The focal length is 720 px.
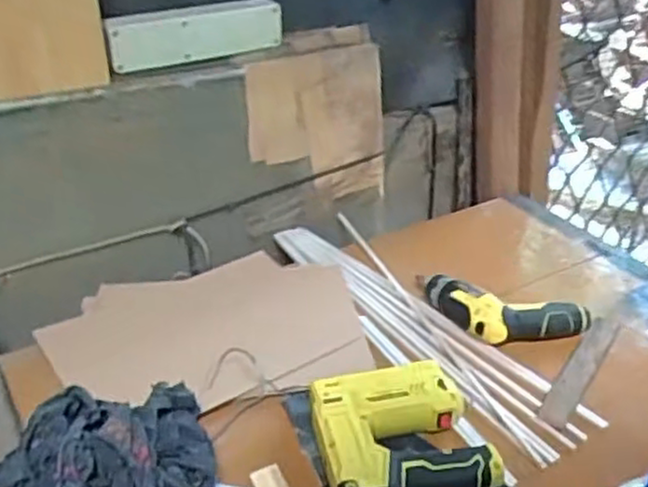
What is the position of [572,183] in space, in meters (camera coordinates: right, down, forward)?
(0.575, -0.139, 1.658)

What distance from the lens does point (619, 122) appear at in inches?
67.47

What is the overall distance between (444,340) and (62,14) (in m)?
0.549

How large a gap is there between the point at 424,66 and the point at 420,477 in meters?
0.732

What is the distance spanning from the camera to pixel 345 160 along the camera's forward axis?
102.2 cm

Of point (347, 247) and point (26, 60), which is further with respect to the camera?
point (347, 247)

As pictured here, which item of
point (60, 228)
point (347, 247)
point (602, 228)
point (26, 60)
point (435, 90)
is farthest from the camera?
point (602, 228)

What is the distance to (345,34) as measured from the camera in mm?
960

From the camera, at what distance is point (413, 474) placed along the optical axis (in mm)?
629

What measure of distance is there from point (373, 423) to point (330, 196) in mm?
425

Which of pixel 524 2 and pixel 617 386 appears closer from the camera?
pixel 617 386

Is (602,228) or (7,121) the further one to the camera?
(602,228)

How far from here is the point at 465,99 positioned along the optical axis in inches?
45.00

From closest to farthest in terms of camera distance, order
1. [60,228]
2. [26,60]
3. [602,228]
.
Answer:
[26,60]
[60,228]
[602,228]

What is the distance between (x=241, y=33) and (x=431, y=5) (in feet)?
1.106

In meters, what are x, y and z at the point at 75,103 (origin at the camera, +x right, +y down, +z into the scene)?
(-0.280, -0.158, 0.822)

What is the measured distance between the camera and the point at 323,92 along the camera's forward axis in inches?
37.69

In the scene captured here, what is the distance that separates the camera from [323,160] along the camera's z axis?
3.313ft

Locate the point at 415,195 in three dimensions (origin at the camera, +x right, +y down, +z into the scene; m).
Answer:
(0.154, -0.081, 1.207)

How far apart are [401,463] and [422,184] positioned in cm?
65.2

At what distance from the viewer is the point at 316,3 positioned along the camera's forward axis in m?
1.111

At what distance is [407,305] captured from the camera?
34.74 inches

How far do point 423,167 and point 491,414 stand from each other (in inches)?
22.10
